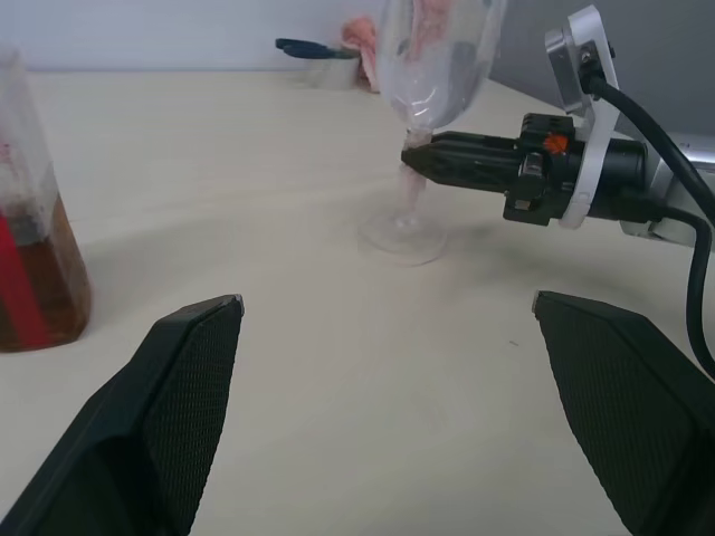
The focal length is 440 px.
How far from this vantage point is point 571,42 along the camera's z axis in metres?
0.208

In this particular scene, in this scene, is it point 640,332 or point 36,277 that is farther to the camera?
point 36,277

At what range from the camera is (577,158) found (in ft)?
0.808

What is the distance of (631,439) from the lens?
69 millimetres

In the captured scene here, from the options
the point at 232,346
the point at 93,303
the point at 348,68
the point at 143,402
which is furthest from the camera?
the point at 348,68

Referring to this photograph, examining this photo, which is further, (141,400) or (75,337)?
(75,337)

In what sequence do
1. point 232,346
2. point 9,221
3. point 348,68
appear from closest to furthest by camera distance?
1. point 232,346
2. point 9,221
3. point 348,68

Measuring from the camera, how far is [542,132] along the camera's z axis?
26.0 cm

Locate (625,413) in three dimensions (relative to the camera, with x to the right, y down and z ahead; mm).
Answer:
(44, 23, 71)

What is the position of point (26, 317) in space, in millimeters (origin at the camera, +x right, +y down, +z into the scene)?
(-158, 22, 208)

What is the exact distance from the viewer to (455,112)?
0.260m

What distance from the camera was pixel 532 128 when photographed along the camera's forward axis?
0.863 ft

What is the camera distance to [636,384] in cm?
6.8

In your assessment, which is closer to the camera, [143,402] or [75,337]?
[143,402]

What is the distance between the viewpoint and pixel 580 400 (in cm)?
8.4

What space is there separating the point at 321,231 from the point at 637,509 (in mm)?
292

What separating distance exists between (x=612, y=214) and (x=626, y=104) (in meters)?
0.068

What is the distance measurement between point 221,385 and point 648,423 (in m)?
0.074

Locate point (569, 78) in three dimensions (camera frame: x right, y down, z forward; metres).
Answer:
(0.111, -0.101, 0.226)

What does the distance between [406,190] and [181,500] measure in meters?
0.281

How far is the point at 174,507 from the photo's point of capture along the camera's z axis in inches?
2.54

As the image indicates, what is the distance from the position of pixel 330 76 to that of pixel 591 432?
2.122ft

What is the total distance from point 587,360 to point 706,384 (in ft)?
0.068
